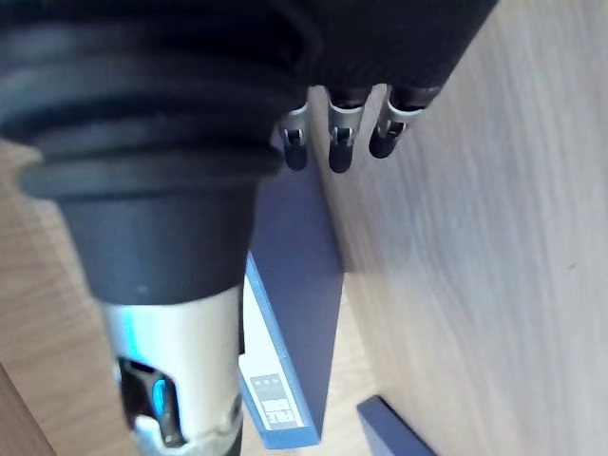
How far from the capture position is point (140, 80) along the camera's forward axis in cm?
4.3

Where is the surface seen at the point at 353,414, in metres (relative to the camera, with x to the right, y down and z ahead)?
(0.081, 0.251, 0.408)

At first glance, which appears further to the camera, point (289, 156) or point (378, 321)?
point (378, 321)

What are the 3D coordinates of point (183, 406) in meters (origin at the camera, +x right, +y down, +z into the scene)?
(-0.026, 0.038, 0.065)

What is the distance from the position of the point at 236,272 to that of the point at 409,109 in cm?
8.7

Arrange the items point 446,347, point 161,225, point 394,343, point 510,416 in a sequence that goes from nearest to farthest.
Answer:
point 161,225, point 510,416, point 446,347, point 394,343

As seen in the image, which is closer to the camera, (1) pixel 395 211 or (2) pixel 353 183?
(1) pixel 395 211

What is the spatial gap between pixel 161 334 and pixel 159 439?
26mm

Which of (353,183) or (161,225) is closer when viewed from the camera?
(161,225)

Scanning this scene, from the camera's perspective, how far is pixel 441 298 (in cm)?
21.6

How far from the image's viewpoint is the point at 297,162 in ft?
0.534

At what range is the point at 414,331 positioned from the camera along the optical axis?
0.897ft

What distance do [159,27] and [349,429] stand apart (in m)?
0.484

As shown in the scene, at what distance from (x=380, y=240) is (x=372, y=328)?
0.151 meters

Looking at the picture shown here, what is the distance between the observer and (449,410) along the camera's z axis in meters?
0.278

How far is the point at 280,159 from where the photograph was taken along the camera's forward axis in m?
0.063

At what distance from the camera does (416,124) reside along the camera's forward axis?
0.164 metres

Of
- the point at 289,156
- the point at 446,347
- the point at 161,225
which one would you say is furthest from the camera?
the point at 446,347

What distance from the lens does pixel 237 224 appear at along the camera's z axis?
61mm

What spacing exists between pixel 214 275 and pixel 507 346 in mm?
194

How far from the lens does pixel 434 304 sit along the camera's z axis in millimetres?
227

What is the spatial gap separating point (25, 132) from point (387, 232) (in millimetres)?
232

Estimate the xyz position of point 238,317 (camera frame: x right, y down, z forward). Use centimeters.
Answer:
(-1.5, 2.0, 7.2)
